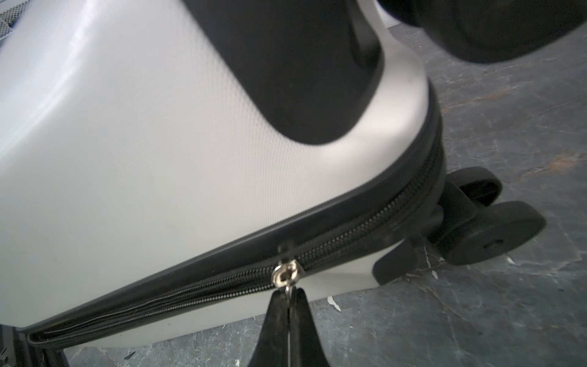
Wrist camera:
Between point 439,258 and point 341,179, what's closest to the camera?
Point 341,179
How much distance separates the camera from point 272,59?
5.2 cm
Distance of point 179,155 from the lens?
6.0 cm
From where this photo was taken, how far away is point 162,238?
8.1 cm
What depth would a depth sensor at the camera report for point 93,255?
8.7 cm
